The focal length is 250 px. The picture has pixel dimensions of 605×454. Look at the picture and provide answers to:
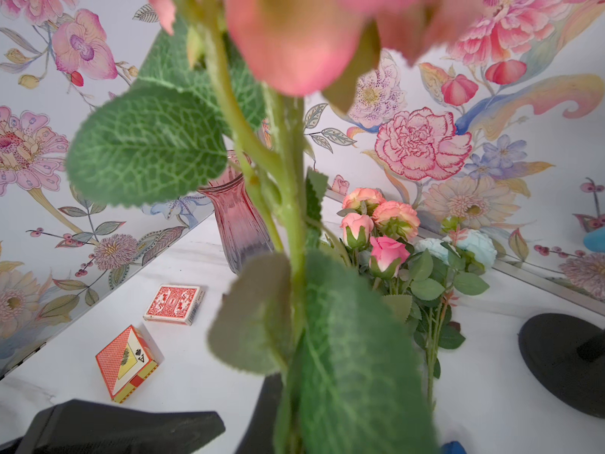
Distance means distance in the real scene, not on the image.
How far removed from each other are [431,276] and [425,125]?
0.226 metres

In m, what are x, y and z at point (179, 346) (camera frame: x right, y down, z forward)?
(-0.212, 0.189, 0.430)

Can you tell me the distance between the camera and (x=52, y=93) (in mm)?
398

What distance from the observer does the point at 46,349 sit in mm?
461

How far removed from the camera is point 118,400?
14.99 inches

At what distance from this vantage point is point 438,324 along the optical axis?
0.378 m

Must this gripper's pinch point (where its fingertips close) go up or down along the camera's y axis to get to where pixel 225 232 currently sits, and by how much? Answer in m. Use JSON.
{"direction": "up", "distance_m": 0.040}

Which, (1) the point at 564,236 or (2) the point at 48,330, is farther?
(2) the point at 48,330

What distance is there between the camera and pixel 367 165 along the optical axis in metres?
0.544

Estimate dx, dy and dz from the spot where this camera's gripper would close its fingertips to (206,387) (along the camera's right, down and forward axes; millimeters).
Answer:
(-142, 178, 287)

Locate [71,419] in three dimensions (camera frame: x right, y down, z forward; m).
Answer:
(-0.113, 0.088, 0.122)

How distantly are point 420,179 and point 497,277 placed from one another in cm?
19.4

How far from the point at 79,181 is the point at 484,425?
0.434m

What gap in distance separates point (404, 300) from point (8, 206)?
25.71 inches

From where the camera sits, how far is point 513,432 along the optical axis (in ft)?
1.015

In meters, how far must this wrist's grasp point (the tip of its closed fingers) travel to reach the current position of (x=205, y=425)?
0.078

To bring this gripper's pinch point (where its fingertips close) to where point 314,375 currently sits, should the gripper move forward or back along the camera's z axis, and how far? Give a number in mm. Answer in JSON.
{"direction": "back", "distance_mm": 34}

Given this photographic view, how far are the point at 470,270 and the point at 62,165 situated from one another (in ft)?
2.389

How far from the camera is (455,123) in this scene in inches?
15.31

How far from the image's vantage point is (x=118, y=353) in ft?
1.362

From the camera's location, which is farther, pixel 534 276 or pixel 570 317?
pixel 534 276

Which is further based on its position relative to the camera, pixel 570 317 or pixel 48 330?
pixel 48 330

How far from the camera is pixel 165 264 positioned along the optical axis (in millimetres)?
559

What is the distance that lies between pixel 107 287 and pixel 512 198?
0.828m

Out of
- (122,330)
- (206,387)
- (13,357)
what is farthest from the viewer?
(13,357)

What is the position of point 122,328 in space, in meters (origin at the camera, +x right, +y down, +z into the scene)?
(-0.340, 0.178, 0.467)

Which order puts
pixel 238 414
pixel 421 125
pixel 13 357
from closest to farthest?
pixel 238 414 < pixel 421 125 < pixel 13 357
